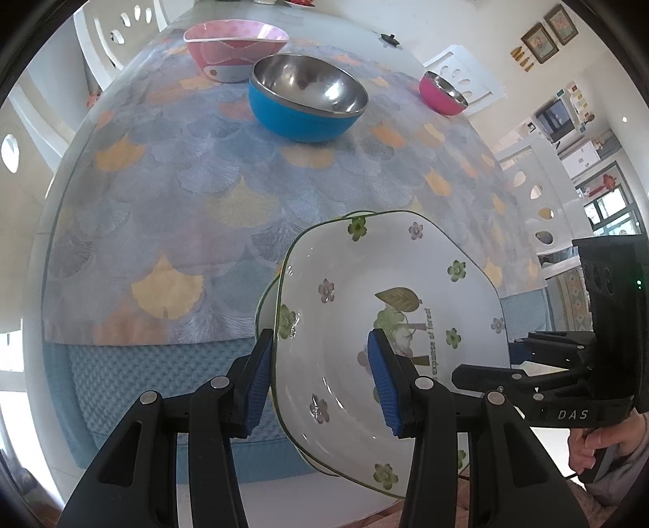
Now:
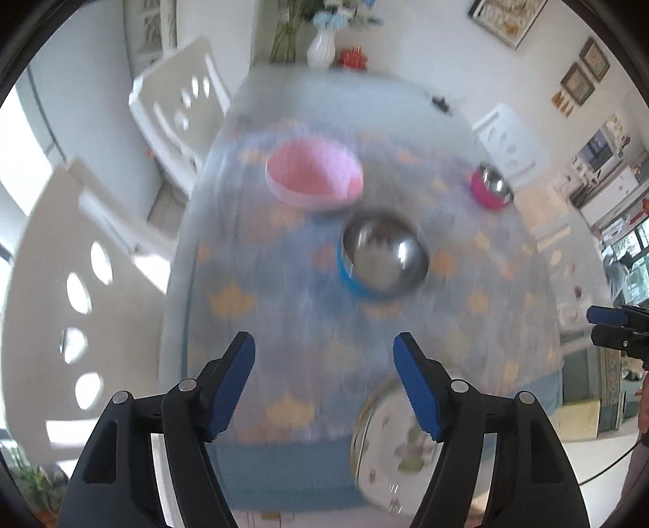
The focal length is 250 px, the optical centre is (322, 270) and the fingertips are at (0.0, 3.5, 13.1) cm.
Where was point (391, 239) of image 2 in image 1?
[320, 77]
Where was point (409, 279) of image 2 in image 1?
[342, 111]
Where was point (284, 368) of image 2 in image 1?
[164, 223]
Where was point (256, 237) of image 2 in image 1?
[162, 100]
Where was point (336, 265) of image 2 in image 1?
[251, 114]
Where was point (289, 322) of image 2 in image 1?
[180, 166]
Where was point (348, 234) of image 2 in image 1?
[262, 63]
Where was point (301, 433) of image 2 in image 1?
[183, 325]
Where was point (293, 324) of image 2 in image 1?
[185, 167]
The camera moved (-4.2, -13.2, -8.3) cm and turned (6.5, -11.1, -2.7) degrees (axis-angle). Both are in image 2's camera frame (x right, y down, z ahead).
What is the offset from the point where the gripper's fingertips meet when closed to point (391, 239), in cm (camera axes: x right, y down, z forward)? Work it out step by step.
Match in image 1: (320, 77)
Lens distortion: too large to triangulate
Depth by eye ≈ 31.6 cm
Right of the camera ≈ 9.1 cm
Down from the camera ≈ -4.1 cm
Offset = (right, down, depth) - fingertips = (9.1, -4.1, 31.6) - (0.0, 3.5, 13.1) = (9.1, -7.6, 18.5) cm
Between the fingers? no
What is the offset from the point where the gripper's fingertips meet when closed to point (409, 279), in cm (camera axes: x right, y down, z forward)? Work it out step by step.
Match in image 1: (342, 111)
Lens distortion: too large to triangulate
Depth by eye ≈ 29.2 cm
Right of the camera ≈ 10.6 cm
Down from the camera ≈ 1.1 cm
Offset = (right, down, depth) - fingertips = (10.6, 1.1, 29.2) - (0.0, 3.5, 13.1) = (10.6, -2.4, 16.1) cm
Between the fingers? no
